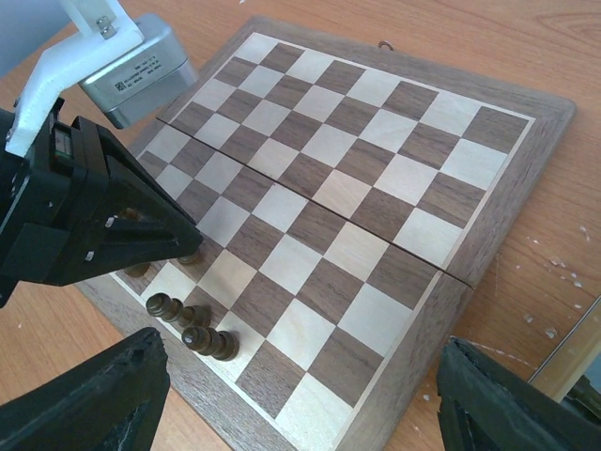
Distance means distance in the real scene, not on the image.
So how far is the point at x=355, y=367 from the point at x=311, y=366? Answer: 0.024 meters
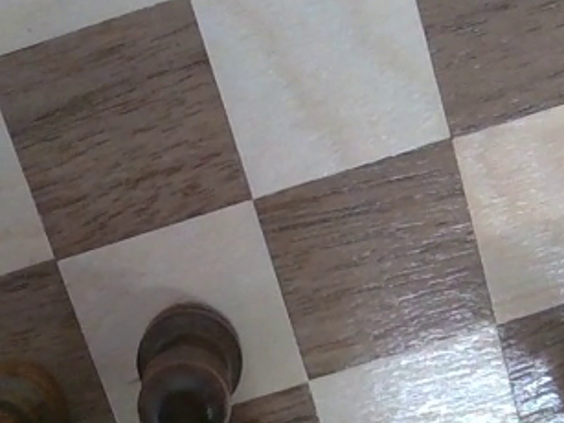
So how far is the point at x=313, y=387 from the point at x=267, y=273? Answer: 0.020 meters
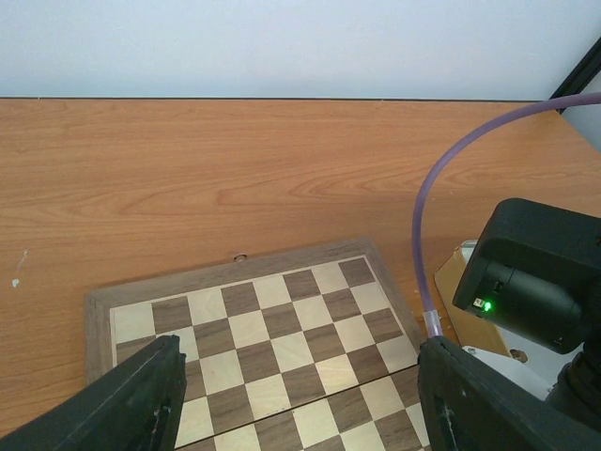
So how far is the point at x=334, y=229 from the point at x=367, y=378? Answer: 0.180 meters
